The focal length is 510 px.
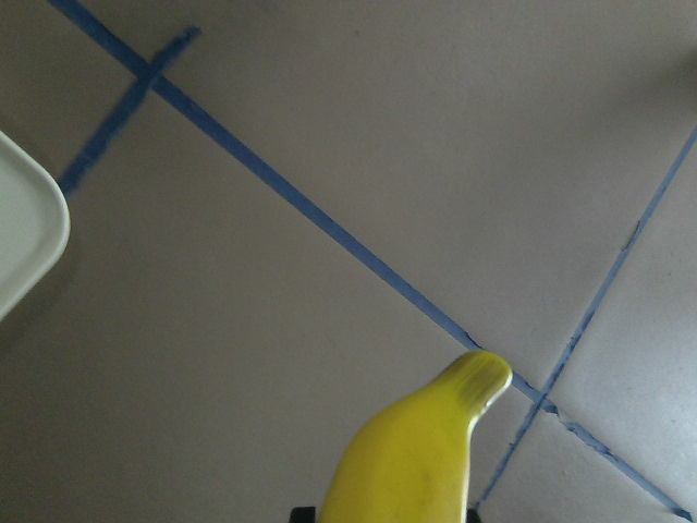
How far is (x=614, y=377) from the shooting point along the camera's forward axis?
19.77 inches

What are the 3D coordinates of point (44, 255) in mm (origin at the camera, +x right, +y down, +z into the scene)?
(-165, -5, 273)

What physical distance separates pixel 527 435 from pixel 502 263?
16.6 centimetres

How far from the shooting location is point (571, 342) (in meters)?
0.468

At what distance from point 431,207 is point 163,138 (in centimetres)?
19.3

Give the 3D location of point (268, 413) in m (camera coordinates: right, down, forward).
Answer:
(-0.055, 0.102, 0.347)

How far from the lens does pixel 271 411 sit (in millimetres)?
348

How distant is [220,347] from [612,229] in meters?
0.367

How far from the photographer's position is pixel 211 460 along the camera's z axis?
33.5cm

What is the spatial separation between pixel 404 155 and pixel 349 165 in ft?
0.147

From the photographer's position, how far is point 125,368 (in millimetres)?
303

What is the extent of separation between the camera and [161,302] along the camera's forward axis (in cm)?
30.7

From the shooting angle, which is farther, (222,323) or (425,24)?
(425,24)

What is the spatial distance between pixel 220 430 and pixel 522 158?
30.8 centimetres

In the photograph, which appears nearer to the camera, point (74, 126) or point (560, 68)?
point (74, 126)

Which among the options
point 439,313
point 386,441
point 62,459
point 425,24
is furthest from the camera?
point 439,313

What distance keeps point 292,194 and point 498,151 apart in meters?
0.174

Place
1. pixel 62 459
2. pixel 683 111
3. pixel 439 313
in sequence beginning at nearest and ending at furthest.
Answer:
pixel 62 459, pixel 439 313, pixel 683 111

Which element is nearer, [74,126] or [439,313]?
[74,126]

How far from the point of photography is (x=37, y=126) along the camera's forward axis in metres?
0.267

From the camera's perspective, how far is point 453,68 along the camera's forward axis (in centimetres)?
37.0

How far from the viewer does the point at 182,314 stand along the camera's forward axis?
0.313m

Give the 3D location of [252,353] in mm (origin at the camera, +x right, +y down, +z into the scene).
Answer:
(-64, 59, 336)
